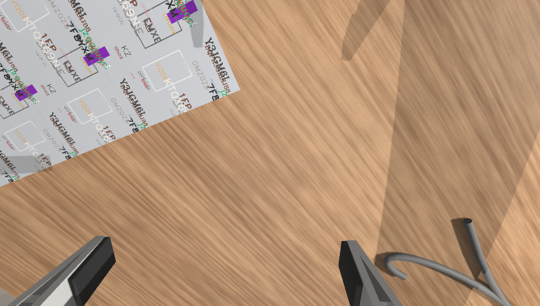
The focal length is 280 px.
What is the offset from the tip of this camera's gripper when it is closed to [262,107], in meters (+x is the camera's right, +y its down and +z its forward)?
(0.011, -0.065, 0.083)

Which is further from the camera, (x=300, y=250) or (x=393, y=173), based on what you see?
(x=300, y=250)

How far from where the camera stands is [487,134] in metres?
0.17

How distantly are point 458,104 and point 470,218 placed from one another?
0.291 ft

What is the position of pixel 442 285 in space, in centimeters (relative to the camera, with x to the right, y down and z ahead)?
(14.4, 11.1, 22.9)

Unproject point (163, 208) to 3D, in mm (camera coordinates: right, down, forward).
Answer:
(-88, 46, 227)

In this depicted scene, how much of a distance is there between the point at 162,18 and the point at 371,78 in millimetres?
131

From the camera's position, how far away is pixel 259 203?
0.703 ft

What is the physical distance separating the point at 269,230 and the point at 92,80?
6.63 inches

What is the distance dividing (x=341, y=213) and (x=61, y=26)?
227 millimetres

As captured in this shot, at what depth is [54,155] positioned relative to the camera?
217 mm

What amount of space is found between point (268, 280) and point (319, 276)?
1.82 inches

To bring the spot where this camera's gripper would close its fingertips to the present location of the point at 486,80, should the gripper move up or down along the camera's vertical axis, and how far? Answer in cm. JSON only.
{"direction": "up", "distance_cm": 7.7}

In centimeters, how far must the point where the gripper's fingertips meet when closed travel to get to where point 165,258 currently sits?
18.5

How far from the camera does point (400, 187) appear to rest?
19.5cm

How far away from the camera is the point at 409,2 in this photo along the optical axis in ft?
0.48

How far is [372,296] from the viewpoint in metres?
0.07

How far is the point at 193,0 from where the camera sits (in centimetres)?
15.8

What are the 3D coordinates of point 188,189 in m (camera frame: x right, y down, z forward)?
(-0.064, 0.029, 0.216)

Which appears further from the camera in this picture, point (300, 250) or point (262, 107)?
point (300, 250)

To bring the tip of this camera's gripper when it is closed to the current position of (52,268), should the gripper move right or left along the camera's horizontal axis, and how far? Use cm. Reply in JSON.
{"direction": "left", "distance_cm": 20.4}

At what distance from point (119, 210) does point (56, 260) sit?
0.350 feet

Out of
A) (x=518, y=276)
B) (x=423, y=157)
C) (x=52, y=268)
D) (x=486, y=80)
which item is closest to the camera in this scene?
(x=486, y=80)

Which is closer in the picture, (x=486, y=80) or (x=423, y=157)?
(x=486, y=80)

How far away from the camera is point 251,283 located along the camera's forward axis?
0.25 m

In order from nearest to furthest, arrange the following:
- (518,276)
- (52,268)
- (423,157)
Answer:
(423,157) < (518,276) < (52,268)

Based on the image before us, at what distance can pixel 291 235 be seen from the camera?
0.22 m
